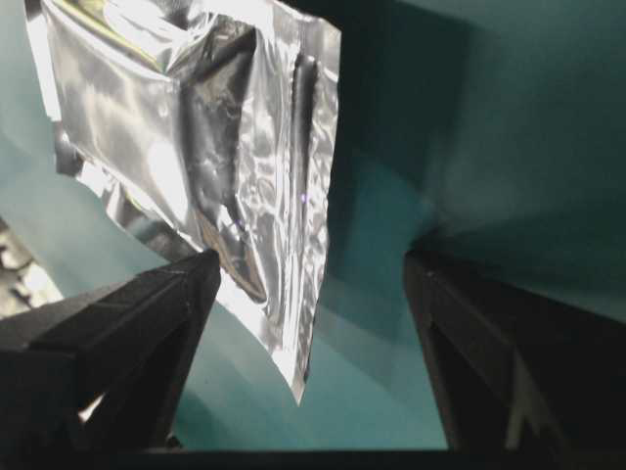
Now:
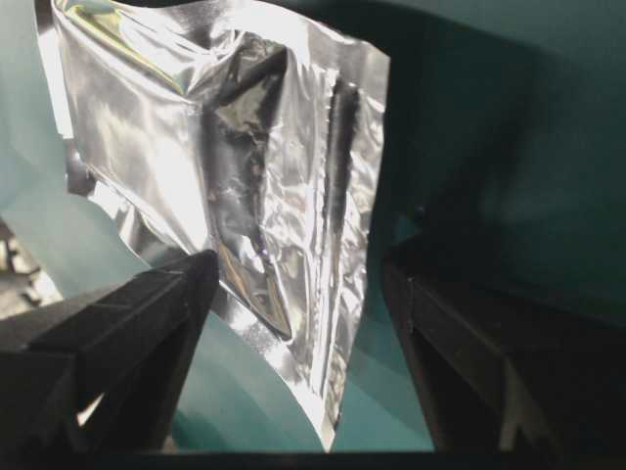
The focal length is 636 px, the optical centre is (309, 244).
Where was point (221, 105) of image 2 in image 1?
[198, 82]
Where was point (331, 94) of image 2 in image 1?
[293, 68]
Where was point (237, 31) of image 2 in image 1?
[211, 13]
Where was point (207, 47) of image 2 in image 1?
[185, 28]
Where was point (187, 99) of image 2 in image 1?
[166, 77]
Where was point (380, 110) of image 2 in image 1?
[335, 80]
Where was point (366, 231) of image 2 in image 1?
[326, 192]
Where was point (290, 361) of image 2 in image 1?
[264, 323]
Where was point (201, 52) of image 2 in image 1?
[179, 33]
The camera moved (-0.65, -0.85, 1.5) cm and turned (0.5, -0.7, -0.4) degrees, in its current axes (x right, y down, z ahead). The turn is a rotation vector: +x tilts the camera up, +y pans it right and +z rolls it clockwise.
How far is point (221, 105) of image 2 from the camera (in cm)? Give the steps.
In image 1: (198, 82)
Lens distortion: small
Without the rotation = (198, 82) rotated by (-0.5, 0.7, 0.4) degrees = (207, 87)
Parallax in y = 87 − 105 = -18 px
Pixels from centre = 87 − 244 = -157 px
Depth = (focal length × move down − pixels from centre × move ahead) / parallax = (636 × (-0.85) − (-157) × 1.5) / (-18) = (-540.6 − (-235.5)) / (-18) = -305.1 / (-18) = 17.0 cm
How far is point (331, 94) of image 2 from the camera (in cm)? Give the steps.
In image 1: (293, 68)
Lens distortion: small
Without the rotation = (293, 68) rotated by (-0.5, 0.7, 0.4) degrees = (302, 74)
Parallax in x = 302 − 331 = -29 px
Pixels from centre = 302 − 309 = -7 px
Depth = (focal length × move right − pixels from centre × move ahead) / parallax = (636 × (-0.65) − (-7) × 1.5) / (-29) = (-413.4 − (-10.5)) / (-29) = -402.9 / (-29) = 13.9 cm
